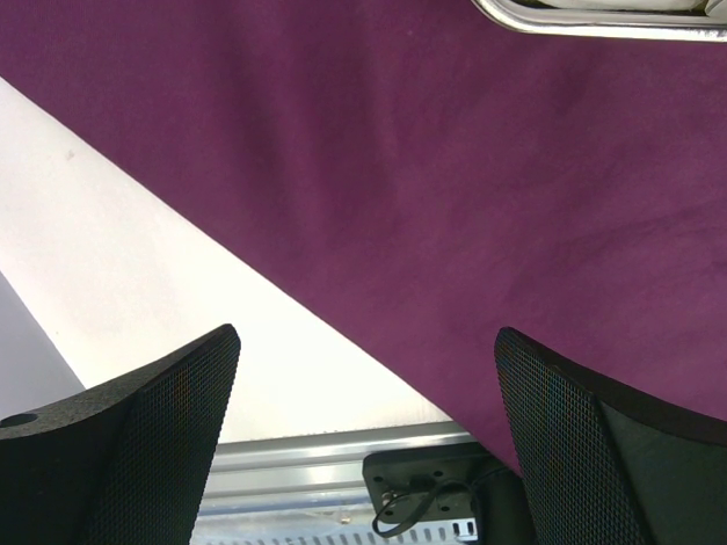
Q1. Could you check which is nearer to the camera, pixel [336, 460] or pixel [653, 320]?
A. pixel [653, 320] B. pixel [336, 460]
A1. A

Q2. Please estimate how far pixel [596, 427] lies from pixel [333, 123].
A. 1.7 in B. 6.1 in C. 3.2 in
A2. B

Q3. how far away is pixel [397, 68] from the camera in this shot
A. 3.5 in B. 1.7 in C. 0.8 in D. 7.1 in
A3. D

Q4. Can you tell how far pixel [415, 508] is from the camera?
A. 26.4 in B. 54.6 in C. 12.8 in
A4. C

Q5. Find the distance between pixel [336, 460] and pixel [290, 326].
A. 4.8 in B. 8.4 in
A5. A

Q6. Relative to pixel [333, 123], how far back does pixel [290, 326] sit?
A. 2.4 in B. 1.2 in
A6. A

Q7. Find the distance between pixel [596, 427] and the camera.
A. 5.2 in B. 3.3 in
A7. B

